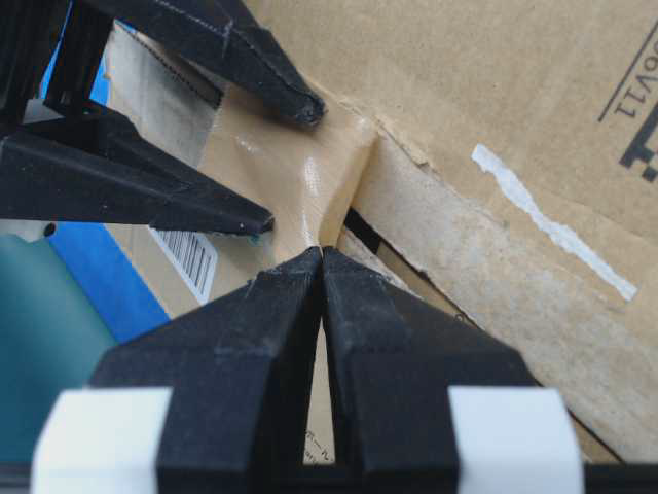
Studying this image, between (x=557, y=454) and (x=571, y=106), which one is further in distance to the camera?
(x=571, y=106)

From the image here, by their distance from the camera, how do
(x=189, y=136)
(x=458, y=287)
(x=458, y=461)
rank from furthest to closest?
(x=189, y=136) → (x=458, y=287) → (x=458, y=461)

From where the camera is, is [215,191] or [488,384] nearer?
[488,384]

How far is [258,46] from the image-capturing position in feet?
0.494

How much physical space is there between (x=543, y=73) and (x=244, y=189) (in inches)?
3.71

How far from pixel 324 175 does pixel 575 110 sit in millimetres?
64

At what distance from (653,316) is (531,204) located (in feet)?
0.100

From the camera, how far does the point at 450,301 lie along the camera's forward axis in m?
0.148

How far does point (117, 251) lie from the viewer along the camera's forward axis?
1.750 feet

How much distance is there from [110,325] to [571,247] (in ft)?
1.652

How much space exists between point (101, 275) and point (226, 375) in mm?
527

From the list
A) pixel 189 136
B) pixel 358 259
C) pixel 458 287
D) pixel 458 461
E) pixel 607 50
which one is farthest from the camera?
pixel 189 136

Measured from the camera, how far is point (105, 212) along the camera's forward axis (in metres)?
0.155

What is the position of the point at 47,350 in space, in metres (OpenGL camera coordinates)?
(-0.219, -0.088, -0.529)

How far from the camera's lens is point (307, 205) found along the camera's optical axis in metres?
0.175

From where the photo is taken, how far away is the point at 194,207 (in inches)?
6.35

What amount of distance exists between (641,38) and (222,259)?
0.475 ft

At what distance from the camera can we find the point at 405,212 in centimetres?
15.3

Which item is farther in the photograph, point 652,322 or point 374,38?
point 374,38

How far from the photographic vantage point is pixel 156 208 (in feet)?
0.519

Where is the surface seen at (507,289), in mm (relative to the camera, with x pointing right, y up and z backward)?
(39, -10, -135)

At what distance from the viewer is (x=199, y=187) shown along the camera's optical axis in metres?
0.170

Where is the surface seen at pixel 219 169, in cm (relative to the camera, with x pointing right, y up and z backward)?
(-3.0, 2.2, -19.7)
